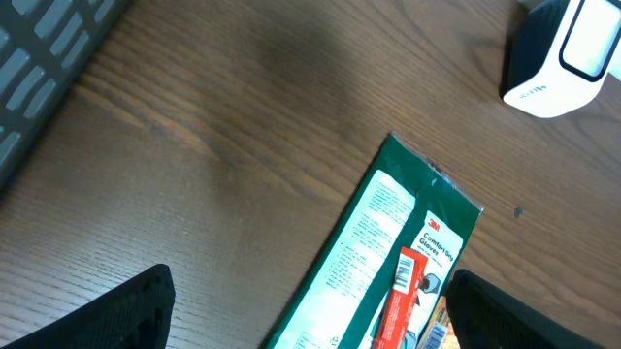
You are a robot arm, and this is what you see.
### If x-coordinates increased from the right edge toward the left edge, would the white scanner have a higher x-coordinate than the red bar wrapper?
No.

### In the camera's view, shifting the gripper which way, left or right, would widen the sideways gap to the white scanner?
Left.

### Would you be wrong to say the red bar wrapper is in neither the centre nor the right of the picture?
Yes.

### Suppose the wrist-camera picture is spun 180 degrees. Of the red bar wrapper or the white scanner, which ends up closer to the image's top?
The red bar wrapper.

